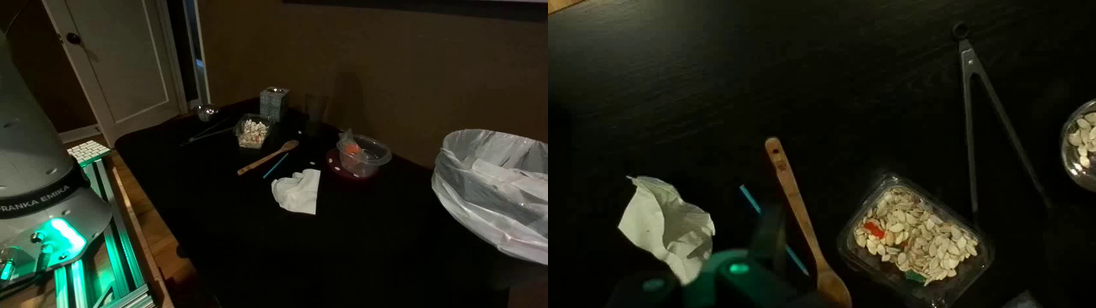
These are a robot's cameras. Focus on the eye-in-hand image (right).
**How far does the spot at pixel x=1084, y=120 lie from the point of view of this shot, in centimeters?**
Roughly 62.5 centimeters.

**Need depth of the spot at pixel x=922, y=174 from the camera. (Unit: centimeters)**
Roughly 67.2 centimeters.

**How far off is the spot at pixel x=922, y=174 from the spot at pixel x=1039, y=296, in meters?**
Roughly 0.259 meters.

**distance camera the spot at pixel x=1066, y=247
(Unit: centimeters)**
Roughly 14.5 centimeters.

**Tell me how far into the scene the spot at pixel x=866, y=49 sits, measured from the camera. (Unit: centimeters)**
Roughly 63.3 centimeters.

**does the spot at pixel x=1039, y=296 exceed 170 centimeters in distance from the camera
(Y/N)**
N.

